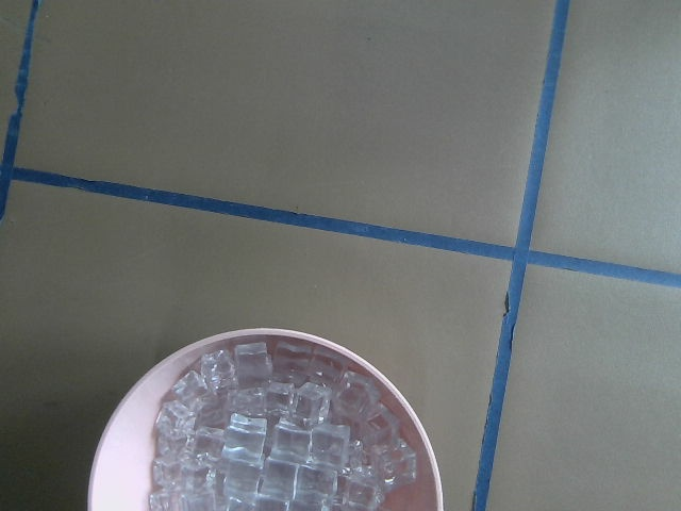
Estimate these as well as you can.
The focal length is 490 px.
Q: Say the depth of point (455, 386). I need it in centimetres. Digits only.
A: 37.2
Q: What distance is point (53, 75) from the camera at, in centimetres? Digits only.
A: 38.6
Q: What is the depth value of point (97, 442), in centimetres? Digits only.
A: 38.0
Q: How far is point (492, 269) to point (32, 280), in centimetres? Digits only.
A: 35.6
